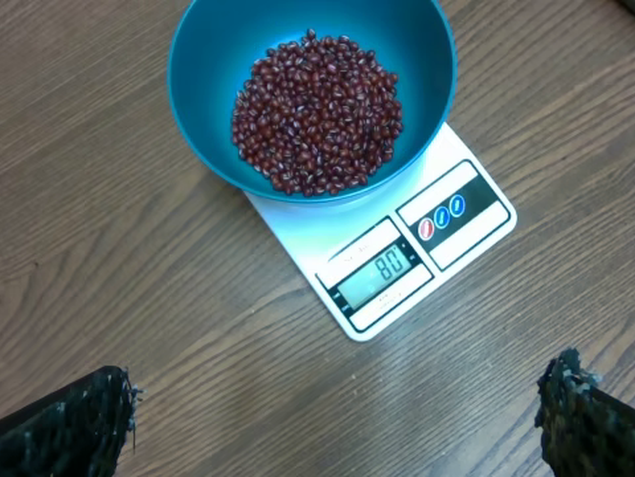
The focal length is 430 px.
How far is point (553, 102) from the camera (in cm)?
34.7
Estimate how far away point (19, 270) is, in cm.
33.3
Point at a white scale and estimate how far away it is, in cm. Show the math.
Pixel: (379, 247)
Endpoints: (303, 271), (468, 151)
Span in the image = √((468 - 303)² + (271 - 151)²) = 204 px
Real span ≈ 15.0 cm
Distance = focal length · real span / span in the image = 430 · 15.0 / 204 = 31.6 cm
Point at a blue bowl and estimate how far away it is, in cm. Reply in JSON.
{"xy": [230, 28], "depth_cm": 28.5}
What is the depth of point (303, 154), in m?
0.287
